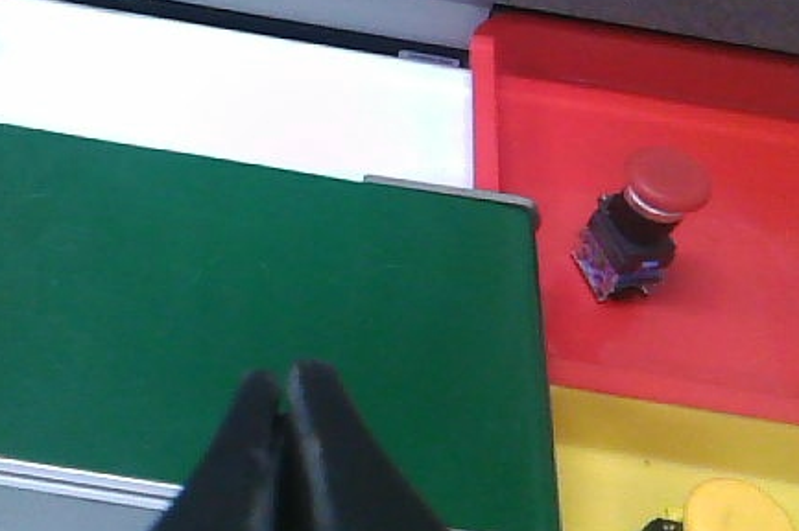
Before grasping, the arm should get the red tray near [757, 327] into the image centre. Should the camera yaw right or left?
right
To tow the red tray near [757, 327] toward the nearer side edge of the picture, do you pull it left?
no
